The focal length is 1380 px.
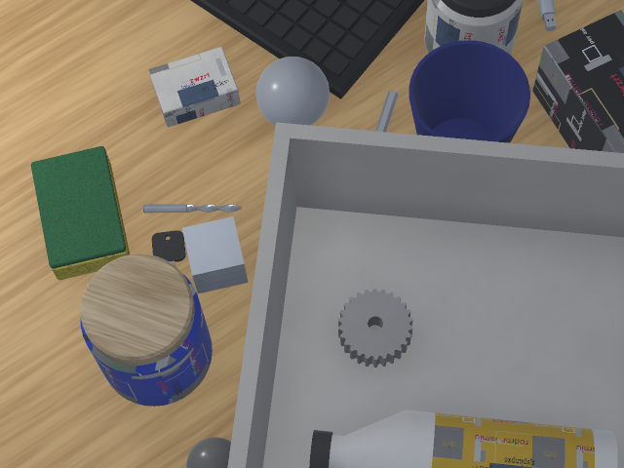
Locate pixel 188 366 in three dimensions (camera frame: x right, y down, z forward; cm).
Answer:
(-8.5, 9.1, 95.2)

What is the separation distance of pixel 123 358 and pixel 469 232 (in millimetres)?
291

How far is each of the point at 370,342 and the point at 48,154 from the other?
0.30 metres

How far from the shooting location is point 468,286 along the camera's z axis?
3.370 feet

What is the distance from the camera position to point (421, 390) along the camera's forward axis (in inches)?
39.27

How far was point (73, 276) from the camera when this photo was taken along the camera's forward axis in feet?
3.41

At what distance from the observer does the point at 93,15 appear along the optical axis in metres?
1.13

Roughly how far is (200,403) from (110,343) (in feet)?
0.39

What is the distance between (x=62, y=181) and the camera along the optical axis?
1.04 m

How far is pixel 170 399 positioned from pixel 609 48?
413 millimetres

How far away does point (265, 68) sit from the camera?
41.73 inches

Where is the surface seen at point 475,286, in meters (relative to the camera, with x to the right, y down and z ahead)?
(0.121, 0.039, 1.027)

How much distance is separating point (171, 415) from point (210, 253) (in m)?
0.12

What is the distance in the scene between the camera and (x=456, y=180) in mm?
981

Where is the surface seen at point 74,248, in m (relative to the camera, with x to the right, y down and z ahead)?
(-0.175, 0.010, 1.018)

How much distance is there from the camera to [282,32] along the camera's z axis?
1.10 metres

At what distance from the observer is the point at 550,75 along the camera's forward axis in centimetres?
104.1

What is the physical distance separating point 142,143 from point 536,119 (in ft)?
1.01
